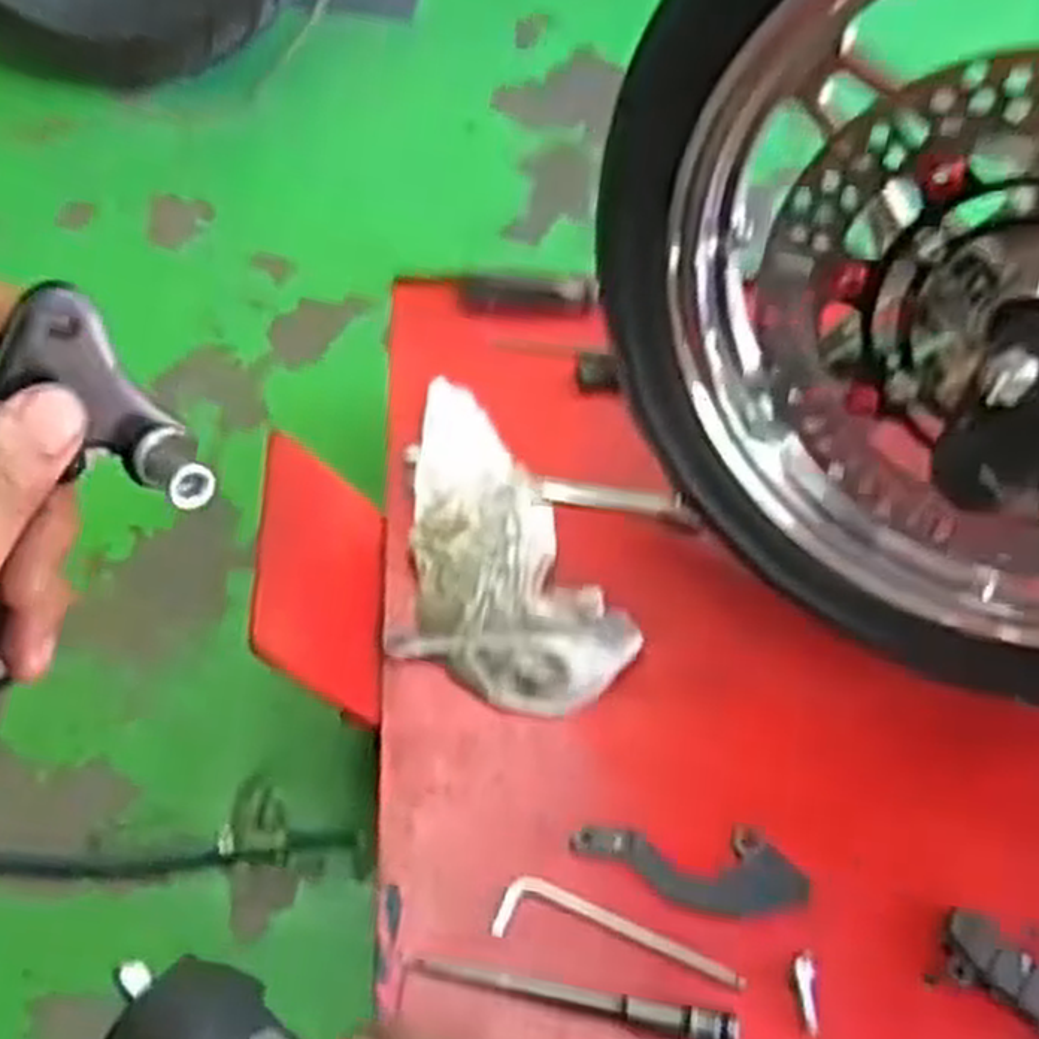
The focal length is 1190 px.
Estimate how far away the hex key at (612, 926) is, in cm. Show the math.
Edges: (489, 924), (745, 981)
Real size ≈ 14.5 cm
Size in pixels = √((745 − 489)² + (981 − 924)²) = 262 px
Depth = focal length × real size ÷ size in pixels = 1190 × 14.5 ÷ 262 = 65.9 cm
